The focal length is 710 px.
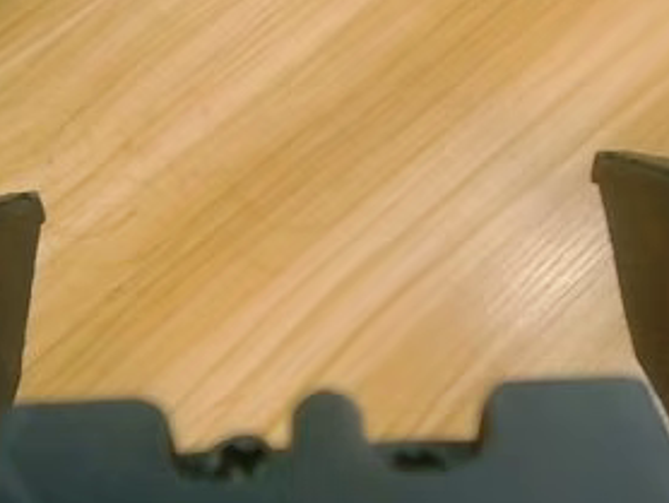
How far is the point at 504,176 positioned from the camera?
32.8 cm

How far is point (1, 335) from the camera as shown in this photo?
0.103 m

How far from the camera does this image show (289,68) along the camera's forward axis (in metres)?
0.343

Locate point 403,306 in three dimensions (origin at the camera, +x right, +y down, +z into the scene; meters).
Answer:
(0.030, 0.024, 0.311)

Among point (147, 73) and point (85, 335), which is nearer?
point (85, 335)

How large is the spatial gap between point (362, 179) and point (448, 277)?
6.0 centimetres

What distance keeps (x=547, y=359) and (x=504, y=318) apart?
0.080 feet

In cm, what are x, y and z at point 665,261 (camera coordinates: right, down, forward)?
(4.5, 0.1, 10.0)

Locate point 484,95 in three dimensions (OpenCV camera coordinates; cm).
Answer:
(7.1, -7.4, 33.9)

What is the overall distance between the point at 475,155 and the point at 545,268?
0.060 m

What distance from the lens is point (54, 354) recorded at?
30.3 cm

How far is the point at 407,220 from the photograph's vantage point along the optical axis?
322 millimetres

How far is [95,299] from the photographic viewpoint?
0.310m

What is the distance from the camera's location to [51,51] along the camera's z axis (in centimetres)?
34.3

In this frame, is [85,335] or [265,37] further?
[265,37]

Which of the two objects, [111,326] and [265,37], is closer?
[111,326]

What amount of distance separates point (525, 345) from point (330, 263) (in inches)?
3.56

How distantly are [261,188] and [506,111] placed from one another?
0.121m

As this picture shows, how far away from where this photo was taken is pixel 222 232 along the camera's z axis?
319 millimetres

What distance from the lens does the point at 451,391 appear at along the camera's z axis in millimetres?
302

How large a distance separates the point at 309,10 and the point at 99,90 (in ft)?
0.357
